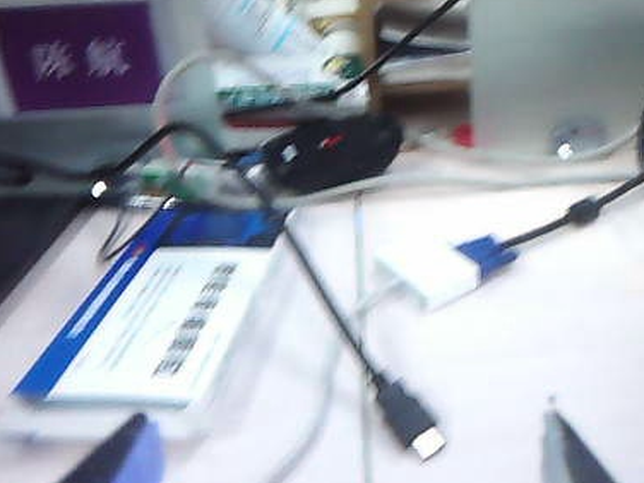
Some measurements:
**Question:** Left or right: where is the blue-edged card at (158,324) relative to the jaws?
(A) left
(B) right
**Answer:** A

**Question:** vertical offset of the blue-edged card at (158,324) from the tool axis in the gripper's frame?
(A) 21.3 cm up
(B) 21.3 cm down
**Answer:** B

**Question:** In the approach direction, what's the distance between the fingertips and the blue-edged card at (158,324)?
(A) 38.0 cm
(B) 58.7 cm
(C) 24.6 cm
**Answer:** C

